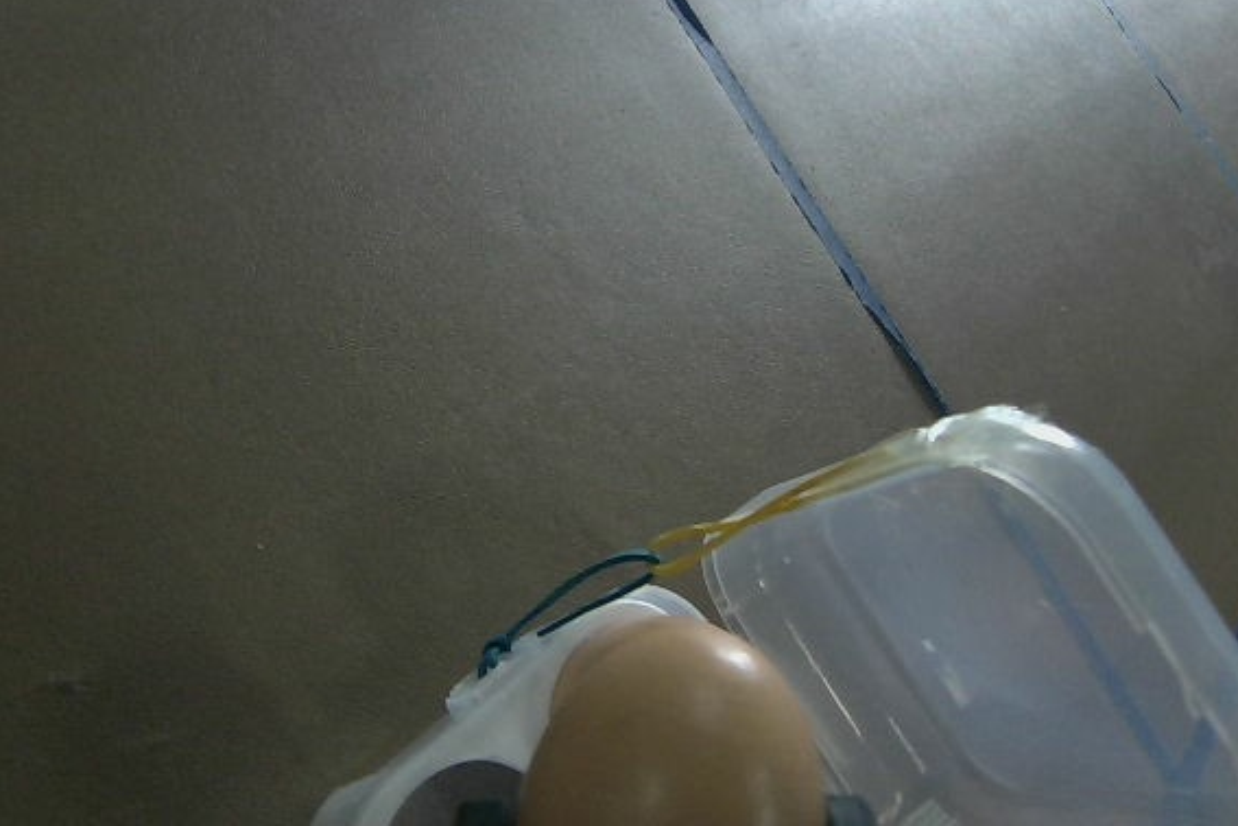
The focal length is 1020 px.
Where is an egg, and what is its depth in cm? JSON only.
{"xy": [680, 728], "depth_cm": 14.8}
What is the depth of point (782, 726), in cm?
15.4
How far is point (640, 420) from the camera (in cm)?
29.8
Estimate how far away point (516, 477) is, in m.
0.27
